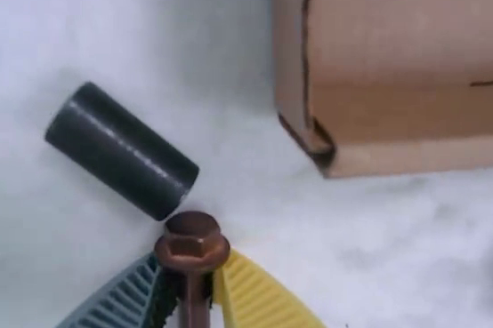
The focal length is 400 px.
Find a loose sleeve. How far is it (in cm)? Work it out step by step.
Pixel: (120, 150)
Opposite edges: (62, 107), (184, 196)
Apparent size = √((184 - 62)² + (196 - 107)²) = 151 px
Physical size ≈ 3.7 cm
Distance = focal length · physical size / apparent size = 400 · 3.7 / 151 = 9.8 cm
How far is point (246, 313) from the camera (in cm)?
9.9
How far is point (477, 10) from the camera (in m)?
0.10
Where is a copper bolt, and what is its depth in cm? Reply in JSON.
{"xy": [193, 307], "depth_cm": 11.7}
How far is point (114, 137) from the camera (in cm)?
10.1
